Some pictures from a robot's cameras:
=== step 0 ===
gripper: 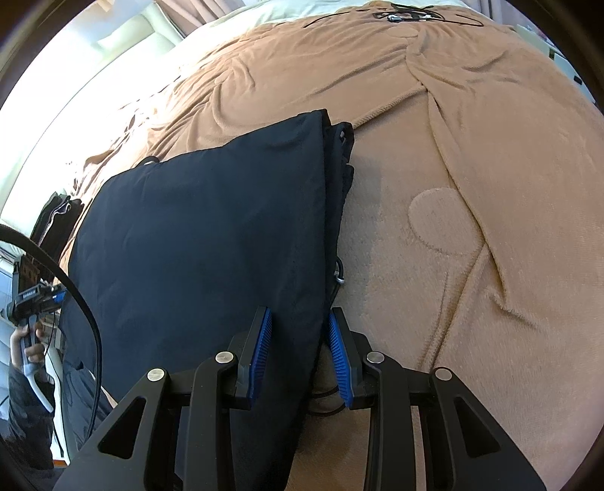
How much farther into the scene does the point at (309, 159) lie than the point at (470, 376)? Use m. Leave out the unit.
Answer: 0.050
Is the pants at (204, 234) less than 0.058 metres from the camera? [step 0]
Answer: No
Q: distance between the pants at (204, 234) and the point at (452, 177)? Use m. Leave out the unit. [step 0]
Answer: 0.163
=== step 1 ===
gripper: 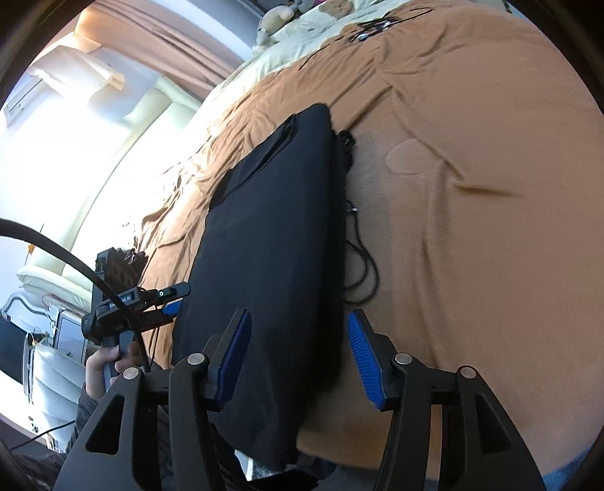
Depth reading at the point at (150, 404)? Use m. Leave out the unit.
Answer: 0.055
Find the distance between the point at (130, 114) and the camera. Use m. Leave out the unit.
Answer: 1.119
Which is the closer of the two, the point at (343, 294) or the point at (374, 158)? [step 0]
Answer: point at (343, 294)
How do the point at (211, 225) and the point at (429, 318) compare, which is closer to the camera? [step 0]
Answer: point at (429, 318)
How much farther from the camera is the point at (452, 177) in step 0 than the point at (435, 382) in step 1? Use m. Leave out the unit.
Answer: 0.063
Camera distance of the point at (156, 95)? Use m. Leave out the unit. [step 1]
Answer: 1.264
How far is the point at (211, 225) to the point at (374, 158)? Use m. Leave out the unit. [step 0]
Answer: 0.118
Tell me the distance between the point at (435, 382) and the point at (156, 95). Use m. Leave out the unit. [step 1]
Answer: 2.064
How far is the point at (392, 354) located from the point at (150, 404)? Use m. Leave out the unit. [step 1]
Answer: 0.086
